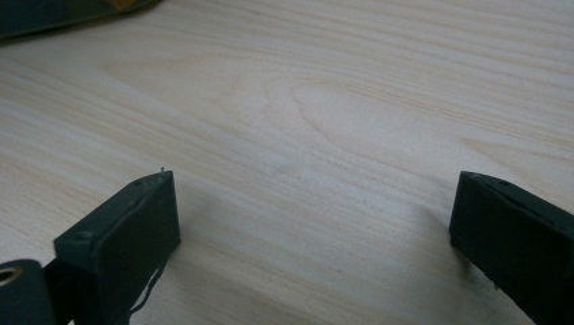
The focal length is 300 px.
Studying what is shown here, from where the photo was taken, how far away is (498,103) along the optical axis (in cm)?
12.2

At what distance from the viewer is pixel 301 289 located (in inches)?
3.54

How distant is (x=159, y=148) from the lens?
0.114 meters

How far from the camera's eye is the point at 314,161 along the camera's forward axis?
11.0cm

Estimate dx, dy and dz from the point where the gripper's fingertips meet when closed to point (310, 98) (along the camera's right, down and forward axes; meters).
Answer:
(0.001, -0.034, 0.012)

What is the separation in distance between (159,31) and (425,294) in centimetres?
16.0

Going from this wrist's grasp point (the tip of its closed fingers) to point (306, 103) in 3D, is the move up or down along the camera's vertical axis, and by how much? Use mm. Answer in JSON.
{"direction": "up", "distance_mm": 31}

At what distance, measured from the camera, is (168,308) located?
88 millimetres

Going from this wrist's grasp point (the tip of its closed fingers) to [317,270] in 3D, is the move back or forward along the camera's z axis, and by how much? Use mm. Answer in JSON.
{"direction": "back", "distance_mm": 20}

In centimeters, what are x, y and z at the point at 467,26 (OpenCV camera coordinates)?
(8.9, -6.7, 14.4)

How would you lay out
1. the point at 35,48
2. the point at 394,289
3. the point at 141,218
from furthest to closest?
the point at 35,48
the point at 394,289
the point at 141,218

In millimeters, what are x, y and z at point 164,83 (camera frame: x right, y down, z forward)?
(-54, -35, 130)

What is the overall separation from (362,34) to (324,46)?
0.068 ft

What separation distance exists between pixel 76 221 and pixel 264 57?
3.90 inches

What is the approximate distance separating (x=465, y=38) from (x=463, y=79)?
2.7 cm

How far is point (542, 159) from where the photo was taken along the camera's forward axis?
0.360 ft

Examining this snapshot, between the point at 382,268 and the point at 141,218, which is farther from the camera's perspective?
the point at 382,268

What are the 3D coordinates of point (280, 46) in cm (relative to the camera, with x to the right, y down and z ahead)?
(-0.3, -5.5, 13.9)

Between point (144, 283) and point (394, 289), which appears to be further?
point (394, 289)

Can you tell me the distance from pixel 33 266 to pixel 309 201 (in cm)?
7.4

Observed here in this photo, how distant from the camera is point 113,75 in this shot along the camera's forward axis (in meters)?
0.133

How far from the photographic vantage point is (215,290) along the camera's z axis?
0.296ft

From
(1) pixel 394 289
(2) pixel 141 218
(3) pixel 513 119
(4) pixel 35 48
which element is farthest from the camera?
(4) pixel 35 48

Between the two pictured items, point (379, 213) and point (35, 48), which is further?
point (35, 48)

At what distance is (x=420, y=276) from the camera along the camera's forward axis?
0.299 feet

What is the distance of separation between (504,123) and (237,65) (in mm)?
115

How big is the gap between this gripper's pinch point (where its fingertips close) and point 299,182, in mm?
7
